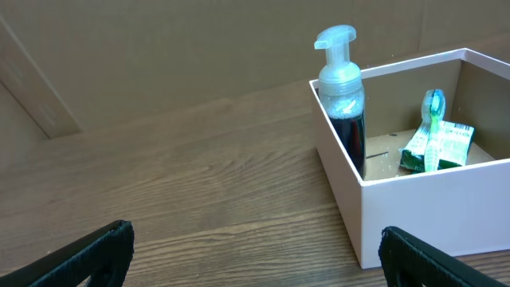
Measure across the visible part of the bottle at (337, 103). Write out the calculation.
True size ≈ 4.0 cm
Opposite edges: (322, 105), (363, 100)
Size in the image = √((363 − 322)² + (105 − 100)²) = 41 px
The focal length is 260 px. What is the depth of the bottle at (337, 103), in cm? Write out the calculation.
Distance from the camera = focal length × true size ÷ size in the image = 260 × 4.0 ÷ 41 = 25.4 cm
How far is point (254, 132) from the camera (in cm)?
44.8
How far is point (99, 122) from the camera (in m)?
0.617
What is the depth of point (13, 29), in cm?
49.0
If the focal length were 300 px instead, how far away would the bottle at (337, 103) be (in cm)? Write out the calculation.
Distance from the camera = focal length × true size ÷ size in the image = 300 × 4.0 ÷ 41 = 29.3 cm
